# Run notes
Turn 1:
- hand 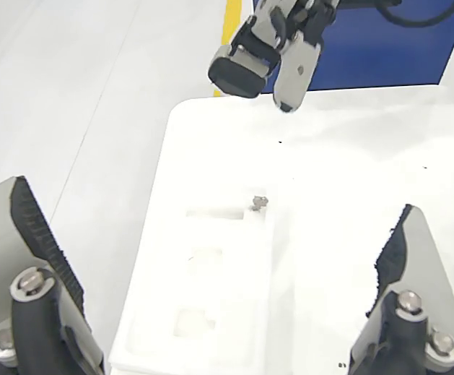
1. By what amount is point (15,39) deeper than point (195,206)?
about 174.5 centimeters
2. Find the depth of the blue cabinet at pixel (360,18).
about 66.7 centimeters
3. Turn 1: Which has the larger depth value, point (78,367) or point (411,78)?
point (411,78)
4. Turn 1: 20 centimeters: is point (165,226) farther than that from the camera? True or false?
true
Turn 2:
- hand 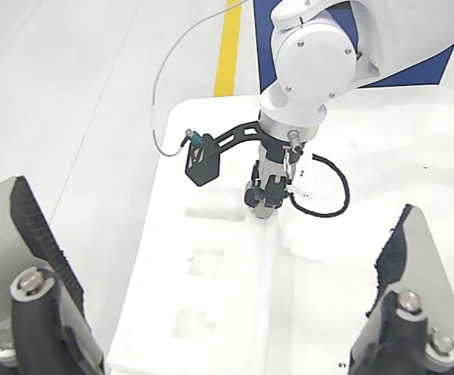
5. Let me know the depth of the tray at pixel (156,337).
about 44.8 centimeters
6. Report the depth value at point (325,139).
about 65.7 centimeters
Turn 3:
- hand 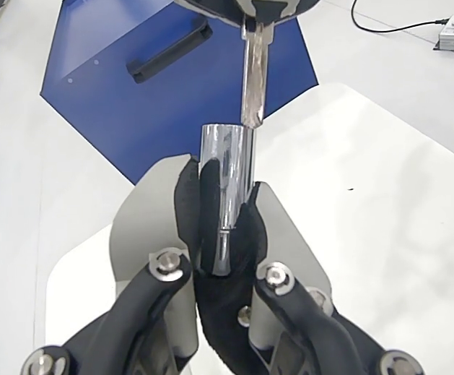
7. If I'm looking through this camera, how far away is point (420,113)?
about 120.5 centimeters
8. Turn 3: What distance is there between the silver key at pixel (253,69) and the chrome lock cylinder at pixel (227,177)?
about 3.8 centimeters
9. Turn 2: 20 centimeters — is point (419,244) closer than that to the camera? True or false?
true
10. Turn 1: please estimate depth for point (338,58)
about 74.0 centimeters
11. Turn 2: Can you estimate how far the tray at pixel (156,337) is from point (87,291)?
about 85.2 centimeters
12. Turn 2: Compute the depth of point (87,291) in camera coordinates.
about 118.7 centimeters
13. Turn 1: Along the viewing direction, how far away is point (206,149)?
about 68.4 centimeters
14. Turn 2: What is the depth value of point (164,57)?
about 192.5 centimeters
